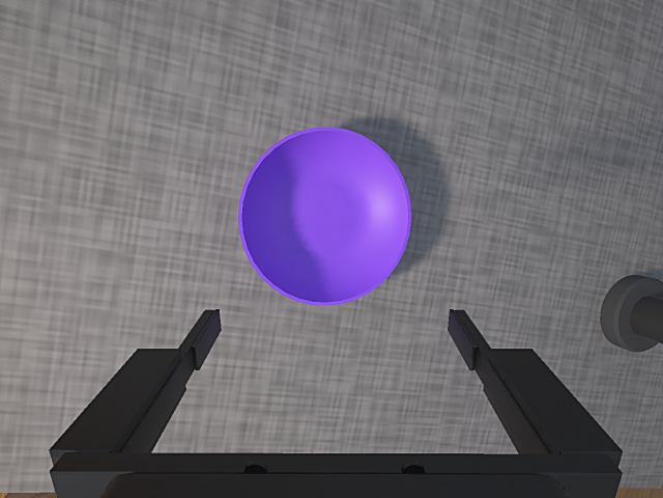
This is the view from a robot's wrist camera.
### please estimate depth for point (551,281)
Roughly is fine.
0.43 m

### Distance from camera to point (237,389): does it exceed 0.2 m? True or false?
true

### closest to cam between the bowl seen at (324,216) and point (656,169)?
the bowl seen at (324,216)

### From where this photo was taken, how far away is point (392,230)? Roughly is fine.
0.35 m

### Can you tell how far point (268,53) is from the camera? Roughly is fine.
0.33 m

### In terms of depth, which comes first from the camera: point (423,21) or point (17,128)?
point (17,128)

